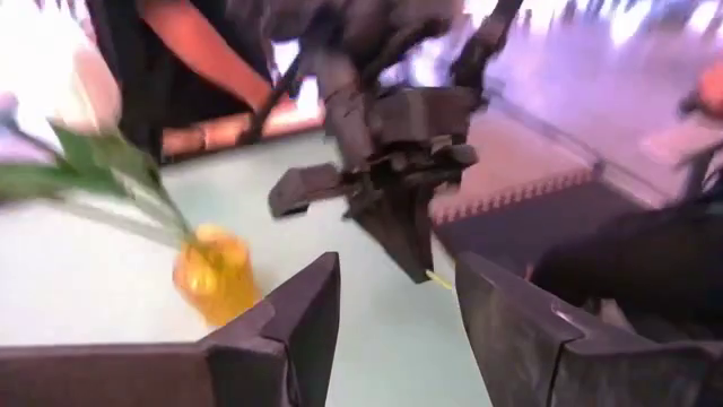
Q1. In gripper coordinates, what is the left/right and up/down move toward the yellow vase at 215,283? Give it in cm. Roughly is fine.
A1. 15 left / 13 down

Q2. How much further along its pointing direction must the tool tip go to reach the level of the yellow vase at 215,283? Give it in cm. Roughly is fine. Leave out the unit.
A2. 20

